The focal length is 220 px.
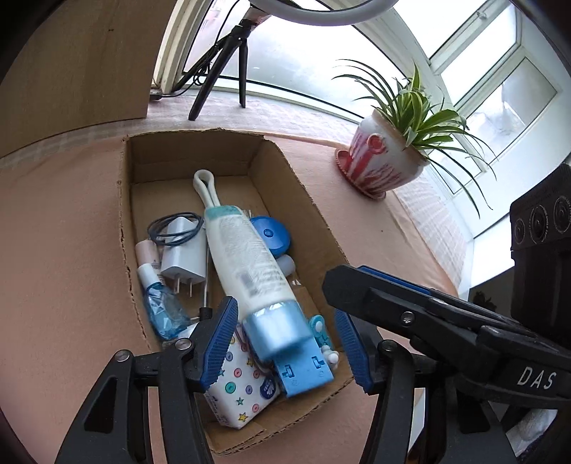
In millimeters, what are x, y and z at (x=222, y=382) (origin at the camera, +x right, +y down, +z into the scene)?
(-40, 87, 112)

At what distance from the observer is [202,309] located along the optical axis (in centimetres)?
16.0

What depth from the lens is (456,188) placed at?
3.924 feet

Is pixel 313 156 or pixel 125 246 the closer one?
pixel 125 246

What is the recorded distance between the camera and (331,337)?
21.4cm

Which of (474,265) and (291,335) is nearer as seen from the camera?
(291,335)

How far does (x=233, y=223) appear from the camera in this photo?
0.580ft

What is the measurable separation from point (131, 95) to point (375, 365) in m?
0.398

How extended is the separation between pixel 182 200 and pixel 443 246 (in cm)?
71.9

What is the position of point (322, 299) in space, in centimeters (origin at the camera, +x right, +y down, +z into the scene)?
(3.7, 5.9, 22.0)

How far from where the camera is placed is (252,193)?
0.266 metres

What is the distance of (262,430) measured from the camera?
0.322ft

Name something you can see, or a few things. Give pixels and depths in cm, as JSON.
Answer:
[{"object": "white tube", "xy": [246, 264], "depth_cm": 15.5}, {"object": "charger", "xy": [184, 257], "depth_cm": 15.3}]

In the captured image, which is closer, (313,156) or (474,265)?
(313,156)

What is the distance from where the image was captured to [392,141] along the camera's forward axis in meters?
0.316

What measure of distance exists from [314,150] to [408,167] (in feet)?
0.630

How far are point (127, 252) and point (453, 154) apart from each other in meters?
1.807

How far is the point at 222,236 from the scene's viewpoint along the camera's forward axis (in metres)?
0.169
